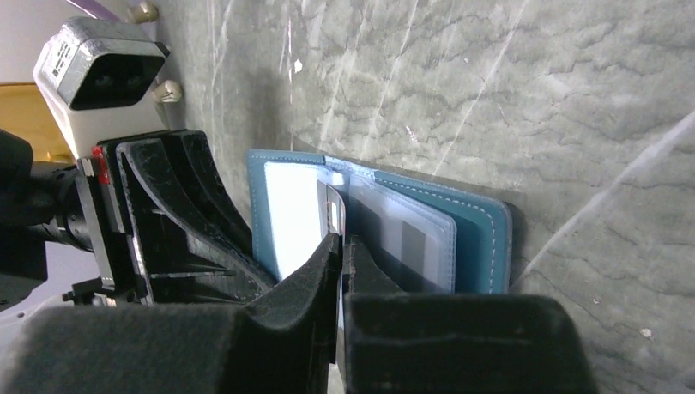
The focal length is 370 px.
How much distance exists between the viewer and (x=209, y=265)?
220 mm

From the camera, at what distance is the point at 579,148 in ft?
0.26

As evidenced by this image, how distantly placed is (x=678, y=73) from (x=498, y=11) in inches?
1.61

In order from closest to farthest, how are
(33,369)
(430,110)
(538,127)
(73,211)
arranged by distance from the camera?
(33,369) < (538,127) < (430,110) < (73,211)

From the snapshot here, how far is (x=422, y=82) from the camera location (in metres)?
0.12

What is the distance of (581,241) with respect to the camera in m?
0.08

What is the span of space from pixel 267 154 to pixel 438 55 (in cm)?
11.1

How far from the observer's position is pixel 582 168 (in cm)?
7.9

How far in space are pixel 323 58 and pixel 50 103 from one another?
146 mm

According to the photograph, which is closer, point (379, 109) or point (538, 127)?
point (538, 127)

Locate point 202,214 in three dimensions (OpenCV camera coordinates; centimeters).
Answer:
(-8.8, 1.0, 22.7)

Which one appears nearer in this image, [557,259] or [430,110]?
[557,259]

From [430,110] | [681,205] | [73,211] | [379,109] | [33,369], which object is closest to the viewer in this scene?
[33,369]

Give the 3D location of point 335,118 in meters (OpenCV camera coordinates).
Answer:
(-0.005, -0.034, 0.163)

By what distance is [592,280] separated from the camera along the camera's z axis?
82 mm

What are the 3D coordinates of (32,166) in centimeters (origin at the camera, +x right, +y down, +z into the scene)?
(-21.1, -2.0, 25.3)

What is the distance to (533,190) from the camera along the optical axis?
0.09 meters

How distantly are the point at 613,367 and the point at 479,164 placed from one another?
5.8cm

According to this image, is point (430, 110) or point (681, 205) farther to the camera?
point (430, 110)

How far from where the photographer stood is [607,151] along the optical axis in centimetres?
7.4

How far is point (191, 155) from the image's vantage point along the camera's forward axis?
230mm

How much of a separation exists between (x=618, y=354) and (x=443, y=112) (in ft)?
0.25

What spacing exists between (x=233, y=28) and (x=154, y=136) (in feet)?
0.30
